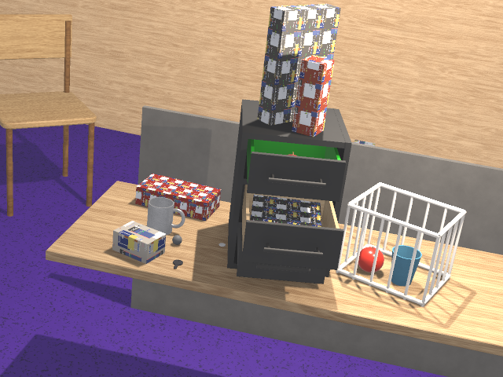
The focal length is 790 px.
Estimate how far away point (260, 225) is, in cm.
183.6
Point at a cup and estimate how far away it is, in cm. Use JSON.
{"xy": [404, 265], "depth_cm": 210.5}
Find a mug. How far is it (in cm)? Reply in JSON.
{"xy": [163, 214], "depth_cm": 222.9}
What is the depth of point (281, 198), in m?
2.092
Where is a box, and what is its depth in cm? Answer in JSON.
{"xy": [288, 53], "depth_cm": 198.6}
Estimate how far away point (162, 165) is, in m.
2.800
